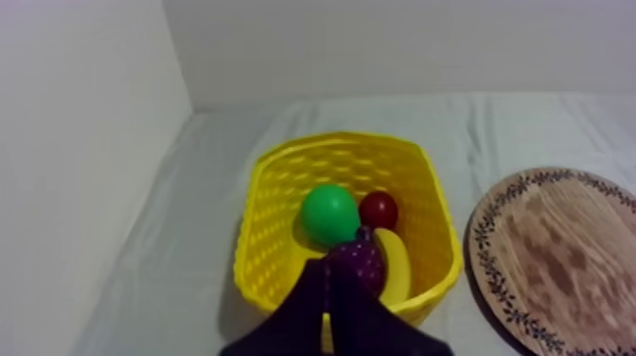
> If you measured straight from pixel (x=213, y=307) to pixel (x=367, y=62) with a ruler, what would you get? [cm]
47.9 centimetres
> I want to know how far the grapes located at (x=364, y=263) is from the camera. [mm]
344 millimetres
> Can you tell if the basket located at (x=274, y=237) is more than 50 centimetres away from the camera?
no
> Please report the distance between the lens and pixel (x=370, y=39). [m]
0.601 metres
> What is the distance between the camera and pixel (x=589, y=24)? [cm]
49.2 centimetres
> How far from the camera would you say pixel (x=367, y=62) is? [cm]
62.9 centimetres
